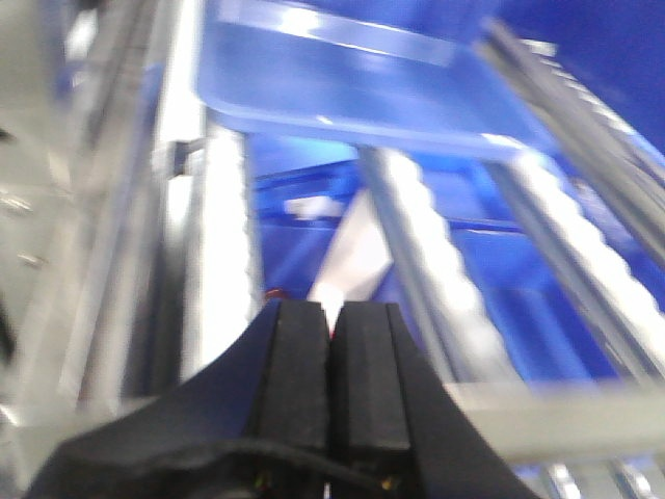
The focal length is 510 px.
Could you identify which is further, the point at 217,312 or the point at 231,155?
the point at 231,155

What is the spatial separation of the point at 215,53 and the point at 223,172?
0.189 metres

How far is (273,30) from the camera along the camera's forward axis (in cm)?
55.1

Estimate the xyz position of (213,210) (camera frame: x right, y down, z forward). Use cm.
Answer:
(-7.4, -1.1, 35.4)

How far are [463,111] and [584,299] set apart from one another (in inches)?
10.06

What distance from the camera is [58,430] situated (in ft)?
0.682

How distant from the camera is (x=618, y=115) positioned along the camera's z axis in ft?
2.023

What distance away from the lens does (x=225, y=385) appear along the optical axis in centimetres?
8.1

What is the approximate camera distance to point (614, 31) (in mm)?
631

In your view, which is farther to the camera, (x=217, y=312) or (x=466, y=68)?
(x=466, y=68)

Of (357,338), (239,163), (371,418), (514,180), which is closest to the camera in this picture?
(371,418)

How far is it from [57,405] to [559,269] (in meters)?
0.407

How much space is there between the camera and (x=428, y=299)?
1.163 feet

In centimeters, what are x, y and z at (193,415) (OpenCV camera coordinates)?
(-1.8, 2.6, 7.1)

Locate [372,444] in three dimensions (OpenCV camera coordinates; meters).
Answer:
(0.007, 0.031, 0.074)

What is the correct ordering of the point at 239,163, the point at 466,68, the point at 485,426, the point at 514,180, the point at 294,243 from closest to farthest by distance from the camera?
the point at 485,426 < the point at 239,163 < the point at 514,180 < the point at 466,68 < the point at 294,243

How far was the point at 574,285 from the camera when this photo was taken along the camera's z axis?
1.450 feet

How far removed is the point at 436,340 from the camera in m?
0.352

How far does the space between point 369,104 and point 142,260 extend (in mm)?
333

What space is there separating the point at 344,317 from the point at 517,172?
1.416 feet

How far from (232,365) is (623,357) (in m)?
0.393

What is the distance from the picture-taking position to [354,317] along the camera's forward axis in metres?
0.108

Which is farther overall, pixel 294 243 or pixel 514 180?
pixel 294 243
